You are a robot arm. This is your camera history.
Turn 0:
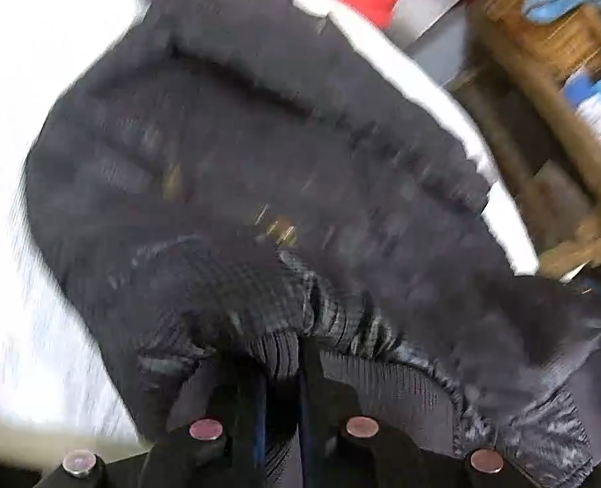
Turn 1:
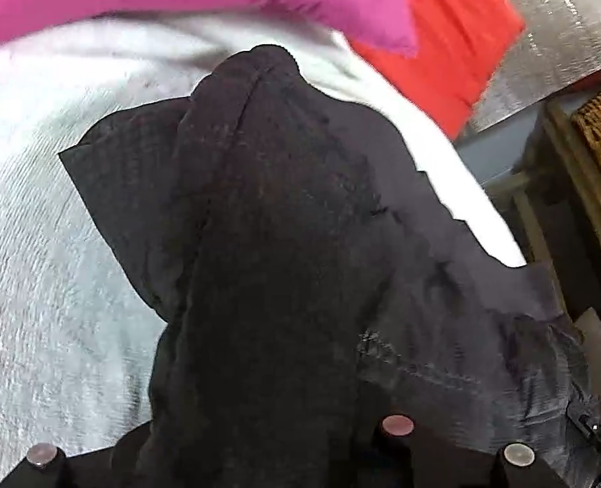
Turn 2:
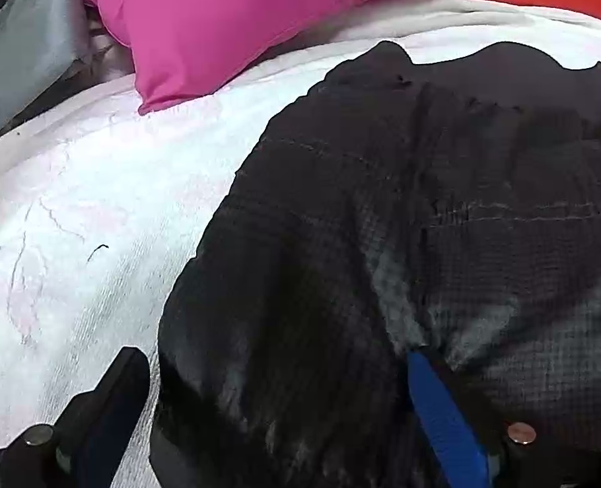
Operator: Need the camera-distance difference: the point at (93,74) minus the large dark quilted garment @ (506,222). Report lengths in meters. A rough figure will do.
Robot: 0.28 meters
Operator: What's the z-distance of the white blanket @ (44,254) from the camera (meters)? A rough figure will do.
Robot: 0.23 meters
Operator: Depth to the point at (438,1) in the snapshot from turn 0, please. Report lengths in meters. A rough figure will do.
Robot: 1.05 meters
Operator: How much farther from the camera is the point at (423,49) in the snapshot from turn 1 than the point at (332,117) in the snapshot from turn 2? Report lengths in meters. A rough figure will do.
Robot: 0.41 meters
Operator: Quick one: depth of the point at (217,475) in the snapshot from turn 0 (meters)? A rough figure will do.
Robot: 0.06 meters
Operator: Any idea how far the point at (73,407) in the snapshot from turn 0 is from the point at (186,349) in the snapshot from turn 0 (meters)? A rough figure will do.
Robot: 0.10 meters
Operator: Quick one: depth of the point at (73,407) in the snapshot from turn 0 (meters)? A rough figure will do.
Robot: 0.15 meters
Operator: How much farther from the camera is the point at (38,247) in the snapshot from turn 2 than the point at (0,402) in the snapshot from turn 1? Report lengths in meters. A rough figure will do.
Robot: 0.14 meters
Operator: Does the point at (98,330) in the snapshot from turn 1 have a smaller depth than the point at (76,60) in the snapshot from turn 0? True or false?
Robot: true
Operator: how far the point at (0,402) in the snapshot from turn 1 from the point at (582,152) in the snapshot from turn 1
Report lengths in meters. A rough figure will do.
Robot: 1.03 meters
